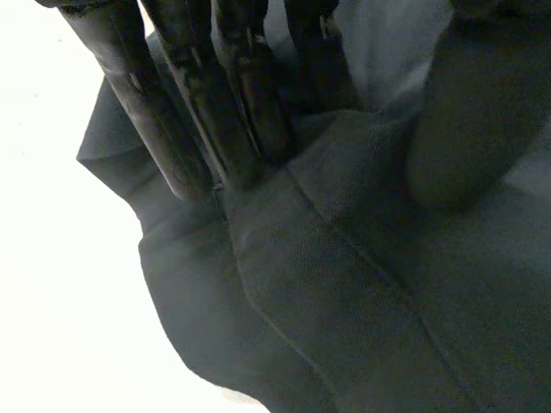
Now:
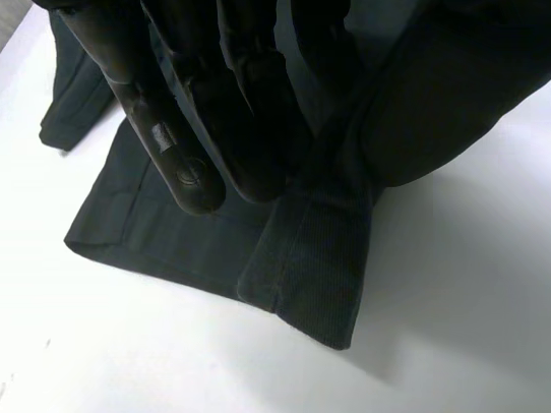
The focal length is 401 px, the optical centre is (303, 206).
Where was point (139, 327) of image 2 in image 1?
out of view
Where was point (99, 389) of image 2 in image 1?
out of view
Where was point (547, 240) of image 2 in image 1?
out of view
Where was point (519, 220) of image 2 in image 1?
out of view
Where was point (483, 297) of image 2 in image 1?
out of view
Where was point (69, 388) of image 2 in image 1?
out of view
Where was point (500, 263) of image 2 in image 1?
out of view
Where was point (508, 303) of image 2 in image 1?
out of view
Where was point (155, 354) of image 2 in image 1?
out of view
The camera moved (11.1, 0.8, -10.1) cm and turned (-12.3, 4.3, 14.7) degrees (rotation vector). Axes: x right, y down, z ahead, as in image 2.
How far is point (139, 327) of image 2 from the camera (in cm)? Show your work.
Same point in image 1: out of view, so can't triangulate
Estimated depth ≈ 21.7 cm
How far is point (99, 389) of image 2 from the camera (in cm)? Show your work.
Same point in image 1: out of view, so can't triangulate
Estimated depth ≈ 21.4 cm
